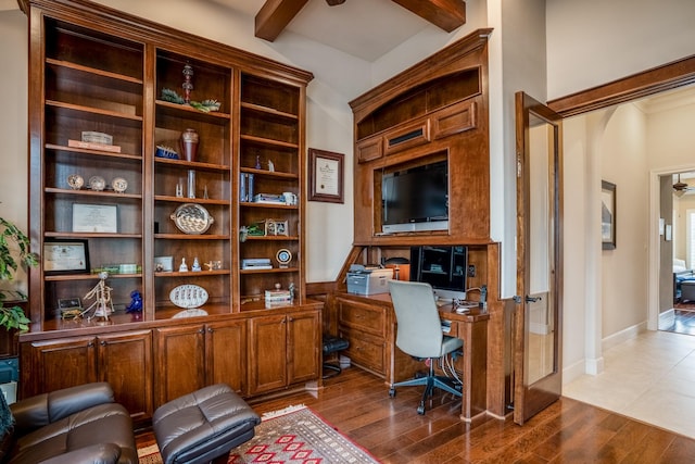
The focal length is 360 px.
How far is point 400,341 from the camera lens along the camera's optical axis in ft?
9.82

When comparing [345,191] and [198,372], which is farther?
[345,191]

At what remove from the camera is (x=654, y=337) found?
15.9 feet

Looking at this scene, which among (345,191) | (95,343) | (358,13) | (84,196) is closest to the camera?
(95,343)

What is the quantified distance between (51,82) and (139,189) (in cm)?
95

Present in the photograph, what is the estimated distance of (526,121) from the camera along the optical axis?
8.96 feet

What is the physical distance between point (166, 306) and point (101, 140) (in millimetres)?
1388

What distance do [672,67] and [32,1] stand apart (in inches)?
168

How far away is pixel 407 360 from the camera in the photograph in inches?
131

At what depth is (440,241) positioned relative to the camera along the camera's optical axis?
10.3 ft

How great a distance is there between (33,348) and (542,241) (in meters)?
3.66

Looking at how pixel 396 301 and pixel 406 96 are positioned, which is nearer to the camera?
pixel 396 301

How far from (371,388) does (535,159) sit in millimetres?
2434

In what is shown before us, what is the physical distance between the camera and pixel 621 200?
15.6ft

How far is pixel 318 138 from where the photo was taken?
3959 millimetres

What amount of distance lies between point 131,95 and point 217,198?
41.7 inches

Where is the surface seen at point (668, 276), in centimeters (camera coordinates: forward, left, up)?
(576, -519, -72)

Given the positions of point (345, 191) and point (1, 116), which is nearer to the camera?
point (1, 116)

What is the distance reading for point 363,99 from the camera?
399 centimetres

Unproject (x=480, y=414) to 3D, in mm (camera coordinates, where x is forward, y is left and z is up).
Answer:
(2762, -1030, -1413)

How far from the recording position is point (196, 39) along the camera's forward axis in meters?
2.85

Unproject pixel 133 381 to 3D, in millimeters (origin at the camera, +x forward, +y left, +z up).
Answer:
(2432, 1463, -1022)

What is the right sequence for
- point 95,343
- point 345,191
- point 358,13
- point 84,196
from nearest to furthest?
point 95,343 < point 84,196 < point 358,13 < point 345,191
